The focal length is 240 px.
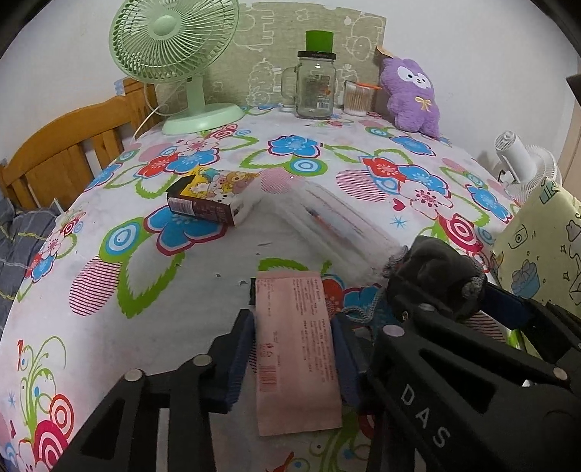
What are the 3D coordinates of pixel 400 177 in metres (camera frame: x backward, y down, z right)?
(-0.253, -0.072, 0.130)

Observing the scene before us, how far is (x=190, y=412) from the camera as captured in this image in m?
0.047

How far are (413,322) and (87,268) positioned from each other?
0.770ft

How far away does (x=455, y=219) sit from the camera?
0.202 meters

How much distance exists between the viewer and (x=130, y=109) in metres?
0.424

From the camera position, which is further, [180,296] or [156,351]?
[180,296]

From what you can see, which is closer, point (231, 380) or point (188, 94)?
point (231, 380)

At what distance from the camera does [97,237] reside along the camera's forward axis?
0.568 feet

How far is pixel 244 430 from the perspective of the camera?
0.081 m

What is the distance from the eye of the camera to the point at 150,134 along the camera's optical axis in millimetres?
397

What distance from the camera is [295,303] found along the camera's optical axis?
0.124 meters

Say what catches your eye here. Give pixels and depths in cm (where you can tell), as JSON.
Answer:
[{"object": "glass jar", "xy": [315, 84]}, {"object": "swab cup", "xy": [357, 100], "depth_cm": 44.7}, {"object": "small cartoon box", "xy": [215, 199], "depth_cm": 17.2}, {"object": "green fan", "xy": [177, 54]}, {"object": "flat pink packet", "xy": [296, 348], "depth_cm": 10.4}, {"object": "wooden chair", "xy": [58, 157]}]

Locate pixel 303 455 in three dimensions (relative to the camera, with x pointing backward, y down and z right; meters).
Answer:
(-0.072, 0.098, 0.006)

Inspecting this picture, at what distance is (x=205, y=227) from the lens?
0.594 ft

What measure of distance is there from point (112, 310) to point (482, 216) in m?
0.370

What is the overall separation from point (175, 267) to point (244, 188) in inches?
3.11

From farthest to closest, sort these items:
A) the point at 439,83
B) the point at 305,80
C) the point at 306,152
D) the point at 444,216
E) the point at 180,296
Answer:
the point at 439,83, the point at 305,80, the point at 306,152, the point at 444,216, the point at 180,296

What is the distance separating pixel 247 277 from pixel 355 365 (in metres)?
0.093
